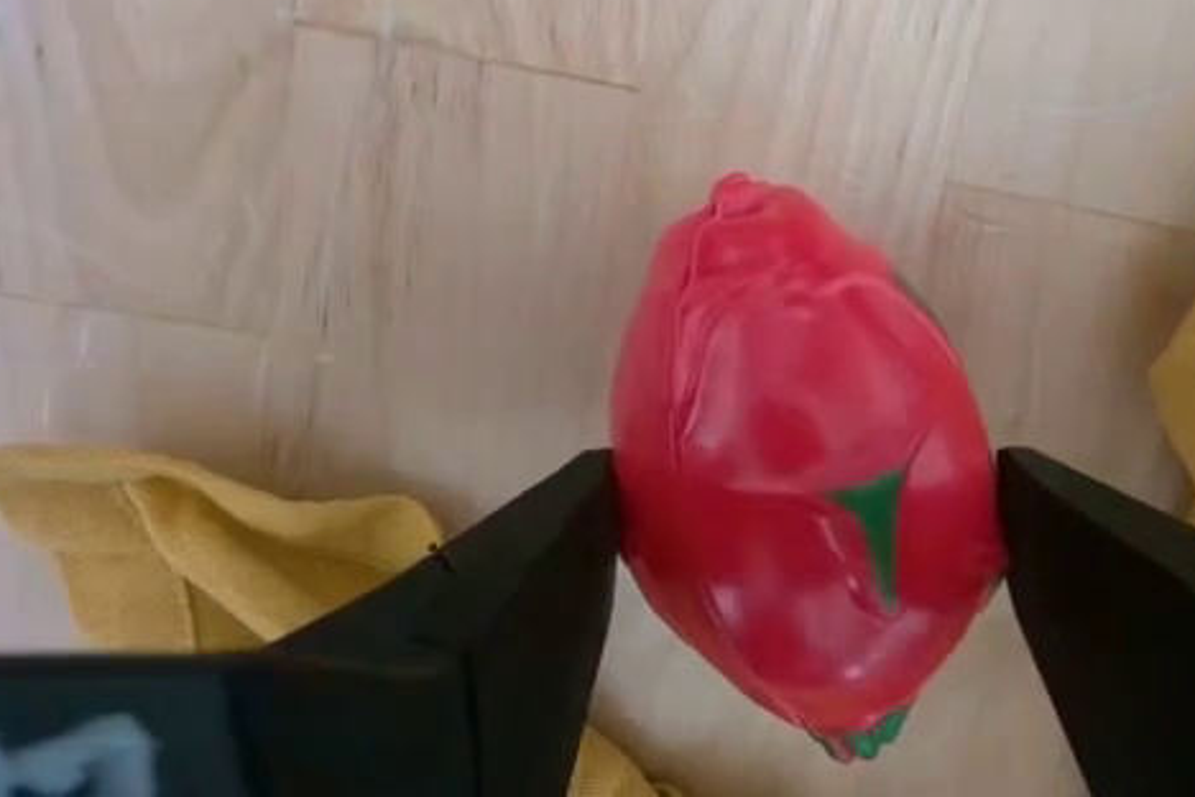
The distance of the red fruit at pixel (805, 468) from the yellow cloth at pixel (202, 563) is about 0.090 m.
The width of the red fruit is 0.050 m.
